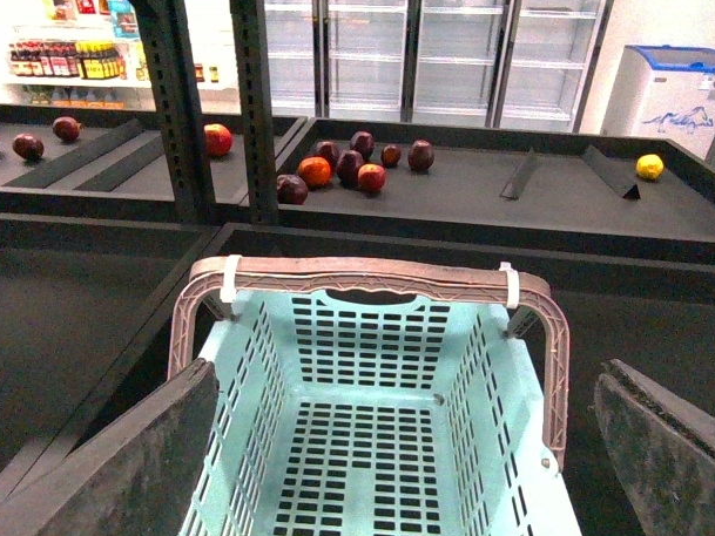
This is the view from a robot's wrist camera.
Please tell me the depth of the open basket near (373, 375) as seen from the camera. In centimetres, please. No need to be exact. Digits only. Answer: 62
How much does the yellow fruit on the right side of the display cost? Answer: Can't tell from the photo
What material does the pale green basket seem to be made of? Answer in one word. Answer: Plastic
What's the distance to the spot at (680, 527) from the camera position in centimetres? No need to be exact. Digits only. Answer: 8
Estimate the camera's range to the spot at (90, 487). In centimetres, please. No need to be exact. Digits only. Answer: 6
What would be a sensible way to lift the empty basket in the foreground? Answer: Grip it by its handle
